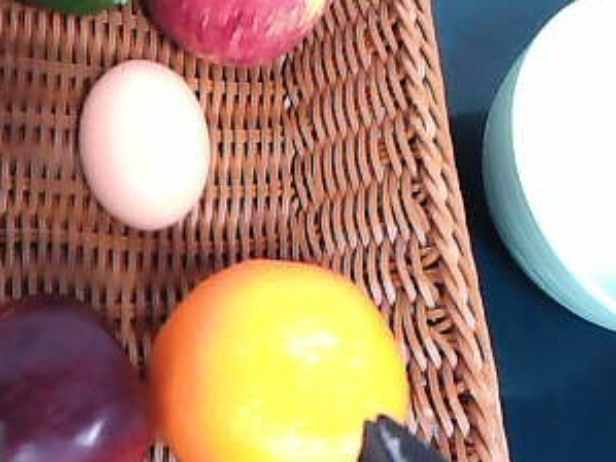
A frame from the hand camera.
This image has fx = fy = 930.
From the look of it, the egg near (143, 118) is 30cm from the camera.
From the image, the width of the egg near (143, 118) is estimated at 4cm.
